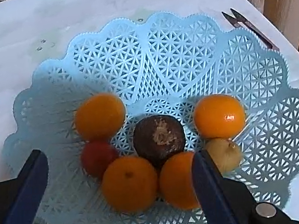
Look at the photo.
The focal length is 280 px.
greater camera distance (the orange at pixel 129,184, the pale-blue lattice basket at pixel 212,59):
pale-blue lattice basket
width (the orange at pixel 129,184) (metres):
0.038
